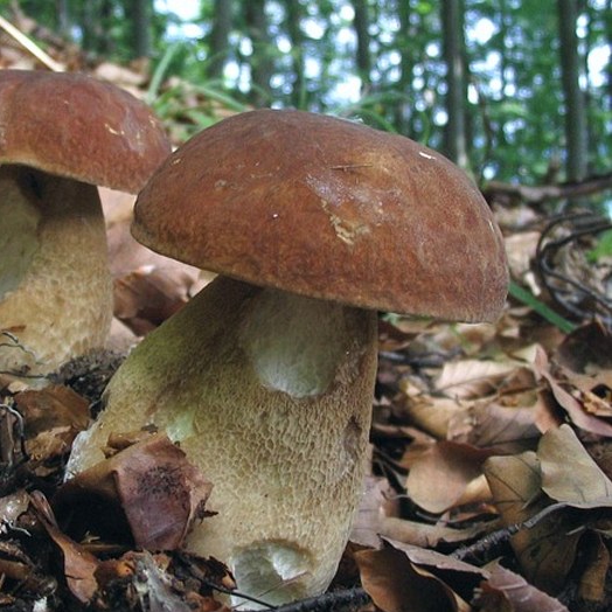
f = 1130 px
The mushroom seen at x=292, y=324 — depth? Roughly 0.341 meters
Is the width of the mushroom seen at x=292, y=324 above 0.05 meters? Yes
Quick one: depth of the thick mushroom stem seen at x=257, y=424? Roughly 0.341 meters
